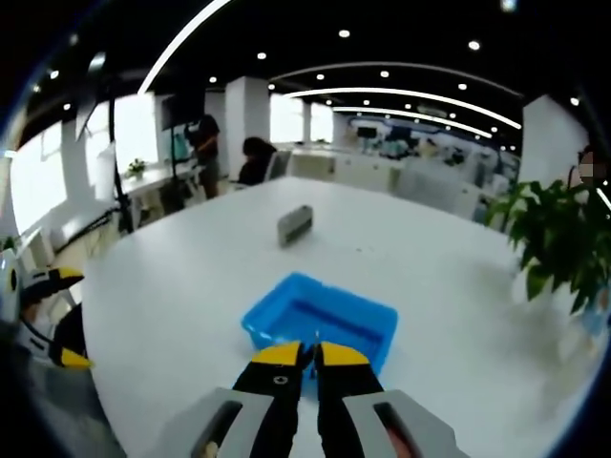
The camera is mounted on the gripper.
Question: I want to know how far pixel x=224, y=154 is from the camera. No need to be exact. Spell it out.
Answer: Three hundred ninety-three centimetres.

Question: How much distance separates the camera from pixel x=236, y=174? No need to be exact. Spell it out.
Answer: Three hundred ninety-three centimetres.

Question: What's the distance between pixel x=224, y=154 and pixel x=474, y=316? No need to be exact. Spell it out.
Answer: Four hundred seventy-six centimetres.

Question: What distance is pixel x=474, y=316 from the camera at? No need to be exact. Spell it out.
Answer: Twenty-seven centimetres.

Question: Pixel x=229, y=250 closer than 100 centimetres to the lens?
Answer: Yep.

